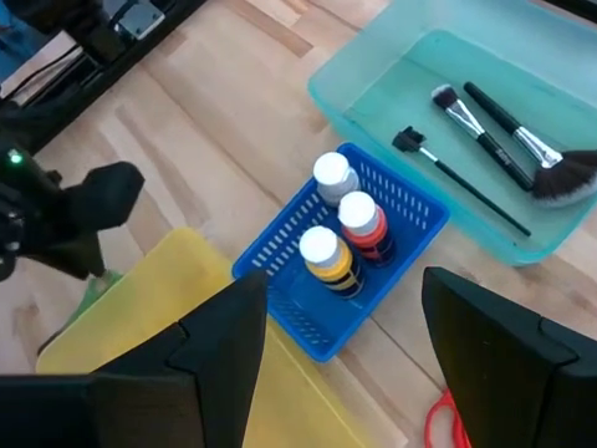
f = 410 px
Tell me how the hand must move, in its own frame, to be at the blue basket at x=321, y=319. [meters] Round it. Leave out the unit. Use signs: + is right and up and forward.
=> [-0.01, -0.15, 0.21]
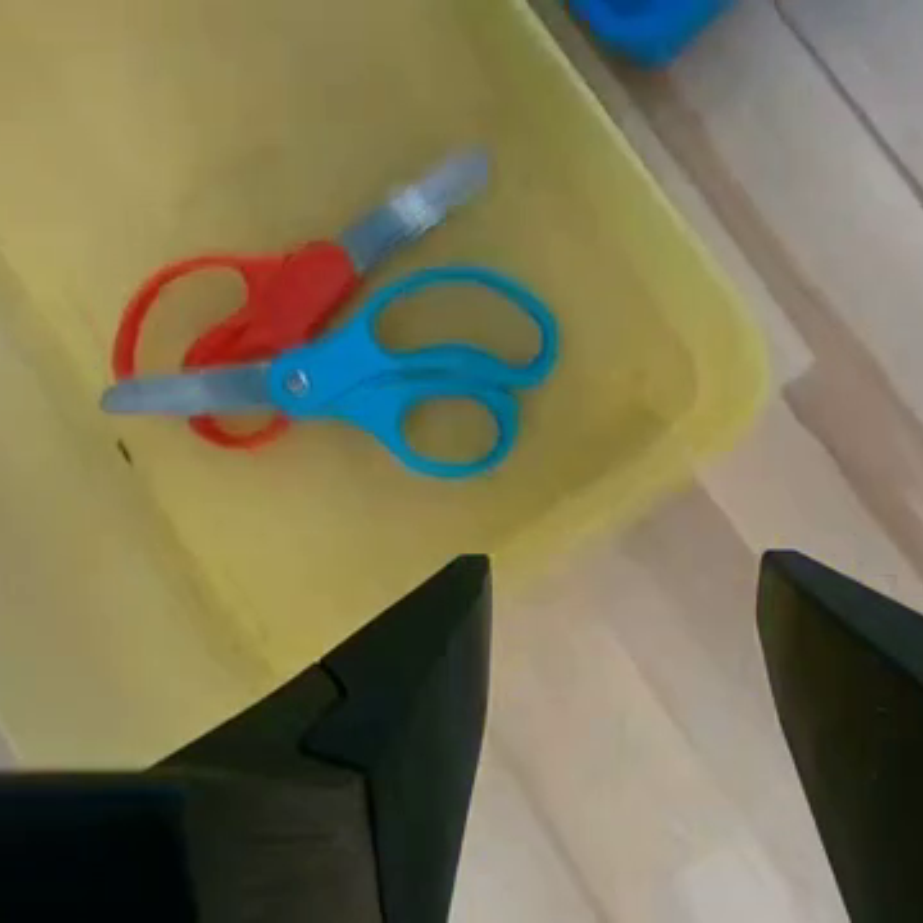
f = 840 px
Tell me how the hand must move, in its own frame, to be at the yellow tray at x=121, y=137. [meters] Round it. Leave out the unit. Use signs: + is right and up and forward.
=> [-0.14, 0.06, 0.17]
